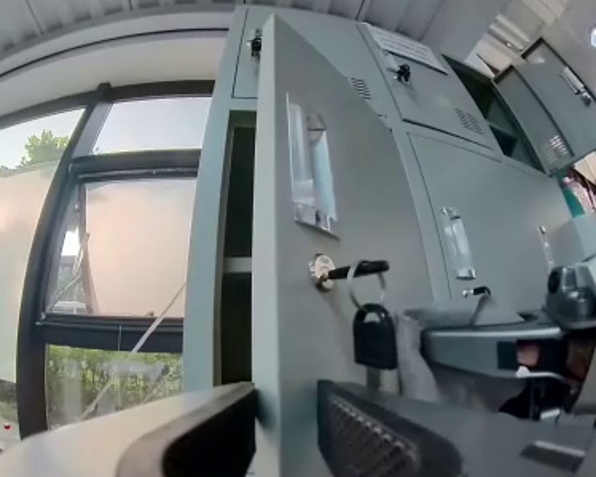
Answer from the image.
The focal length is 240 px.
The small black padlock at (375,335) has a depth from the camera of 0.093 m.
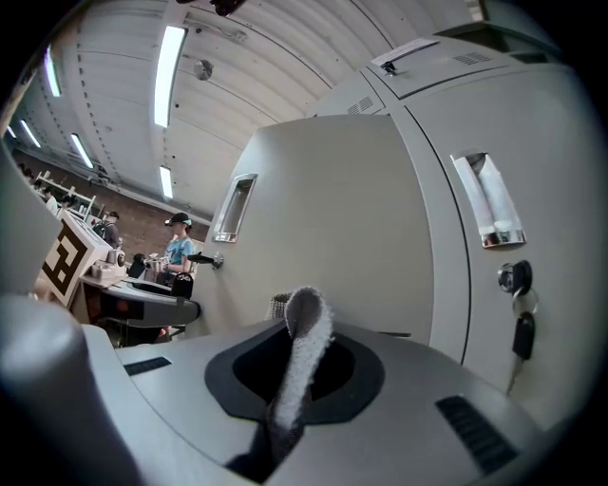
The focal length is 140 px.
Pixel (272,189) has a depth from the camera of 0.171 m.
